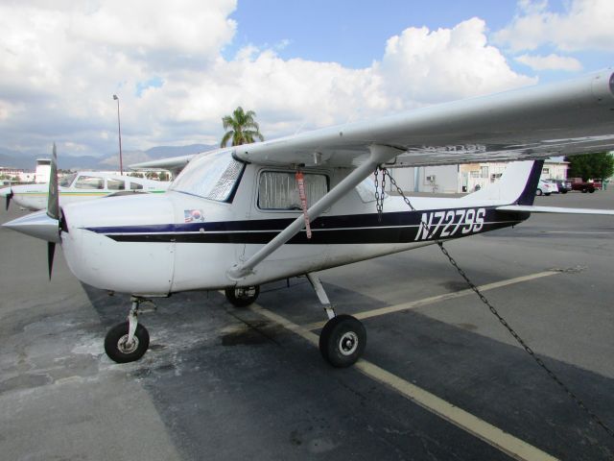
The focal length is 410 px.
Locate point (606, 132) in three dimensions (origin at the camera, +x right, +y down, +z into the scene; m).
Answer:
(1.78, -0.58, 2.41)

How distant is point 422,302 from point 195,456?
13.6 ft

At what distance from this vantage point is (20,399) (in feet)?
10.8

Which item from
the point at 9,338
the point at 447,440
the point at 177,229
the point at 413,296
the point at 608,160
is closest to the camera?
the point at 447,440

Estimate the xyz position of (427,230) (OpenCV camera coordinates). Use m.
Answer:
(1.61, 0.01, 5.44)

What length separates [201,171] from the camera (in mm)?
4082

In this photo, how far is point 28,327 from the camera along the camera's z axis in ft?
16.4

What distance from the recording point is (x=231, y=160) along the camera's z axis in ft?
13.0

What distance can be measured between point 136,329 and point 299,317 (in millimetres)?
2043

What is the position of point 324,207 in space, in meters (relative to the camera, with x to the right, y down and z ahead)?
(0.15, -0.19, 3.41)

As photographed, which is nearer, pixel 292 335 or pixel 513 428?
pixel 513 428

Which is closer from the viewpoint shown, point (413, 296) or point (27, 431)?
point (27, 431)

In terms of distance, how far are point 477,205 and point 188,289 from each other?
4585 millimetres

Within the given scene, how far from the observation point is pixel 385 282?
7.02m

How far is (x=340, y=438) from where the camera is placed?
2756 mm

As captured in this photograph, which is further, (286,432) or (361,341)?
(361,341)

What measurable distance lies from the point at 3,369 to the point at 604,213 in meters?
7.77

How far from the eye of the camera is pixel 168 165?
24.9ft

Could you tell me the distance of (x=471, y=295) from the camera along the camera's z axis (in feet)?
20.5

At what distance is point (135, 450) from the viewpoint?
104 inches

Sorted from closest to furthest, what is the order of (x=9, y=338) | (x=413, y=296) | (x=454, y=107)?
(x=454, y=107), (x=9, y=338), (x=413, y=296)

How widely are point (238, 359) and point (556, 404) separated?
2748 mm

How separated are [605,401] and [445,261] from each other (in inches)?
225
